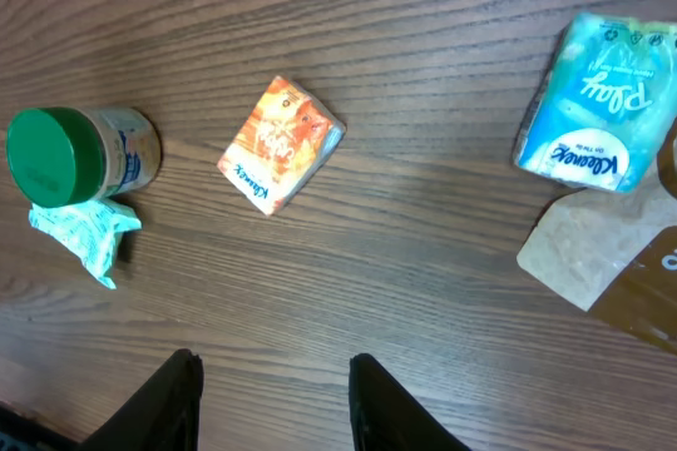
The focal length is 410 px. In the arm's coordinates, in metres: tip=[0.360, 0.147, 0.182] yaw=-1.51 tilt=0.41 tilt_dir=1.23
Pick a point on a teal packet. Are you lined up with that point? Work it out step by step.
Teal packet: pixel (616, 87)
Going straight down, the gripper lands at: (395, 205)
Gap right in the image ≈ 0.092 m
Gap up in the image ≈ 0.070 m
Image right, in the arm's axes = (cos(yaw), sin(yaw)) = (cos(-1.51), sin(-1.51)) = (0.061, -0.998)
Image up, in the arm's axes = (-sin(yaw), cos(yaw)) = (0.998, 0.061)
Move = gap right × image right + gap up × image up = 0.092 × (0.061, -0.998) + 0.070 × (0.998, 0.061) = (0.075, -0.088) m
New position = tip + move = (0.360, 0.147) + (0.075, -0.088) = (0.435, 0.059) m
Length of the move = √(0.075² + (-0.088)²) = 0.116 m
Lined up (within 0.02 m)? 0.116 ≥ 0.02, so no
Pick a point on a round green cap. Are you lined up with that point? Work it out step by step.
Round green cap: pixel (55, 150)
Going straight down, the gripper lands at: (395, 205)
Gap right in the image ≈ -0.202 m
Gap up in the image ≈ 0.034 m
Image right, in the arm's axes = (cos(yaw), sin(yaw)) = (cos(-1.51), sin(-1.51)) = (0.061, -0.998)
Image up, in the arm's axes = (-sin(yaw), cos(yaw)) = (0.998, 0.061)
Move = gap right × image right + gap up × image up = -0.202 × (0.061, -0.998) + 0.034 × (0.998, 0.061) = (0.022, 0.204) m
New position = tip + move = (0.360, 0.147) + (0.022, 0.204) = (0.382, 0.351) m
Length of the move = √(0.022² + 0.204²) = 0.205 m
Lined up (within 0.02 m)? 0.205 ≥ 0.02, so no
